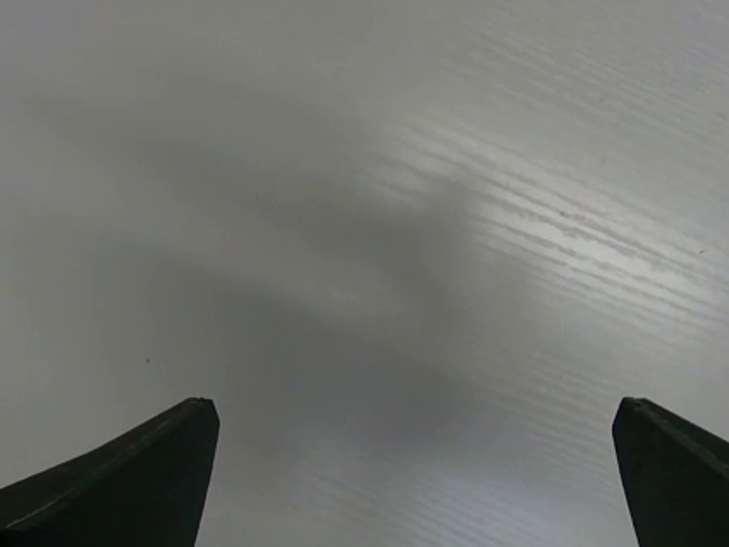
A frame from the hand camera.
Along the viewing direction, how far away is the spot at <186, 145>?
25 centimetres

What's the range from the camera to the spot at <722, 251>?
23 centimetres

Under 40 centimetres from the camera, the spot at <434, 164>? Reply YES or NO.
YES

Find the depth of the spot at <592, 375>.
24 centimetres

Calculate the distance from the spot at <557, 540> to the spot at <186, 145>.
20 centimetres

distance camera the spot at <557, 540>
25 centimetres

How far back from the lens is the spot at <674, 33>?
23 centimetres

